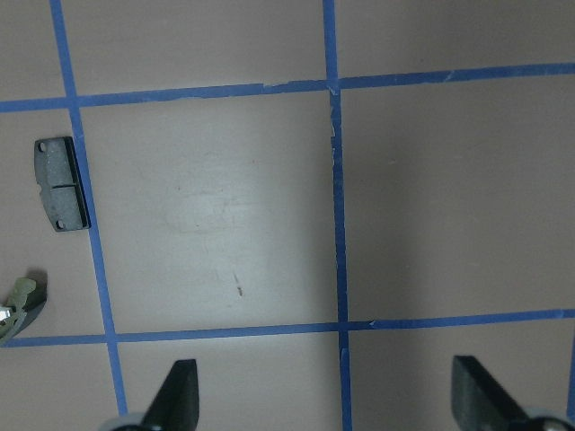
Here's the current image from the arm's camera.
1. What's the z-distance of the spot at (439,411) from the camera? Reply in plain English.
The spot at (439,411) sits about 451 mm away.
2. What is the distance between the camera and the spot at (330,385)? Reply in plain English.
About 445 mm from the camera.
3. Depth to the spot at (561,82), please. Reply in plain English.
Estimated at 376 mm.
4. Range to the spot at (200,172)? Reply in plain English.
It's 398 mm away.
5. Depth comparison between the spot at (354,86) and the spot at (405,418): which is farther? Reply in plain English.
The spot at (405,418) sits farther back.
